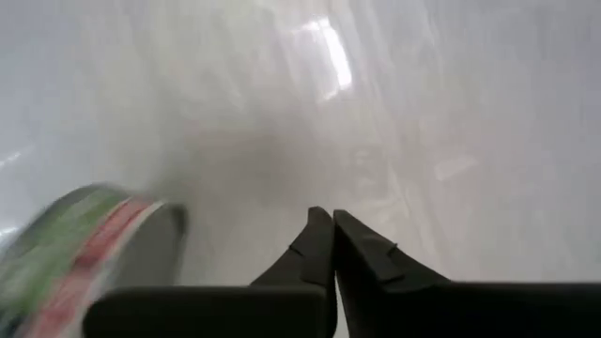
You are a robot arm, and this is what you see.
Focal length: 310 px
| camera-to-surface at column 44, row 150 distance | 15.3 cm |
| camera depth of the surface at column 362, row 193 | 16.9 cm |
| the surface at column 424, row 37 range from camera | 15.6 cm |
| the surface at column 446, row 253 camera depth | 18.0 cm |
